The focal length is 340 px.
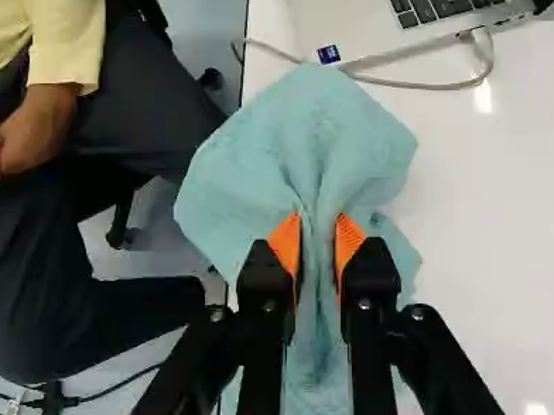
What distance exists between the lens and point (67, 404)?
1.058 m

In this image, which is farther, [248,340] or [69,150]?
[69,150]

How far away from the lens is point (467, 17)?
10.99 inches

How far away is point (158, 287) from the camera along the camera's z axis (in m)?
0.738

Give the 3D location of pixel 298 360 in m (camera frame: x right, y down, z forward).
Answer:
(0.012, 0.076, 0.178)

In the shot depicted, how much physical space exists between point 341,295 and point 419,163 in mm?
174

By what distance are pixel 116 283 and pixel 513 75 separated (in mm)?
688

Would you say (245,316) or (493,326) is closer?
(245,316)

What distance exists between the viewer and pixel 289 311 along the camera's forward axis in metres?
0.136

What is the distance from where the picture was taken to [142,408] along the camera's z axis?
104 millimetres

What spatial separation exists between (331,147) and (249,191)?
5.3cm

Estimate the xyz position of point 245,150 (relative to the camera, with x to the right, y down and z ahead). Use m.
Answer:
(-0.018, -0.034, 0.200)

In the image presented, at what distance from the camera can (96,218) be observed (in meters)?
1.172

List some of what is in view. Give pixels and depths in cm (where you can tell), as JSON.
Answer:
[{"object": "white cable", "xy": [428, 85]}, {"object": "green towel", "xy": [301, 130], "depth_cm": 19.5}]

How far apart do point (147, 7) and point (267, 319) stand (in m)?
0.800

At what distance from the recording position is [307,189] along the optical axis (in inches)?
7.23

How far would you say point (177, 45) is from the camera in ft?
4.234

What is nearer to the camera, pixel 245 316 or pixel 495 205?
pixel 245 316
